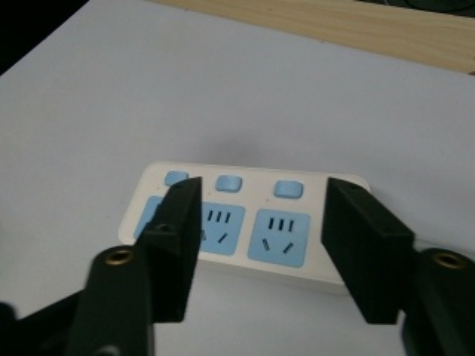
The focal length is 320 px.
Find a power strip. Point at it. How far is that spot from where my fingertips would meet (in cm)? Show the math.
Where the fingertips would meet: pixel (256, 196), depth ≈ 11.2 cm
Power strip: pixel (251, 223), depth ≈ 20.6 cm
Ahead = object depth - fingertip depth = 20.6 - 11.2 = 9.4 cm
Right of the fingertips ≈ 0.4 cm
Down from the fingertips ≈ 2.2 cm
Distance = √(ahead² + right² + down²) = √(9.4² + 0.4² + 2.2²) = 9.7 cm
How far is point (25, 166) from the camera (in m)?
0.346
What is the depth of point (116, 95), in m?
0.366
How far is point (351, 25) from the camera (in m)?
0.350
